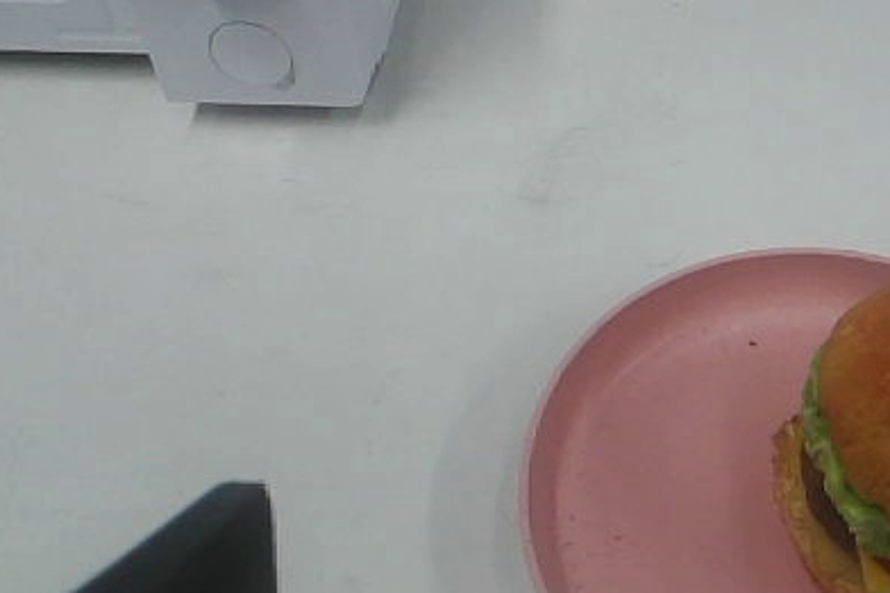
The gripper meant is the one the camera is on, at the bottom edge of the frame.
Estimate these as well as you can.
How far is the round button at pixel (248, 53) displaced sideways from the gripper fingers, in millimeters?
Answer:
left by 149
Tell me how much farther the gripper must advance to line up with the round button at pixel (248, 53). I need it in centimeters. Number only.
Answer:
40.5
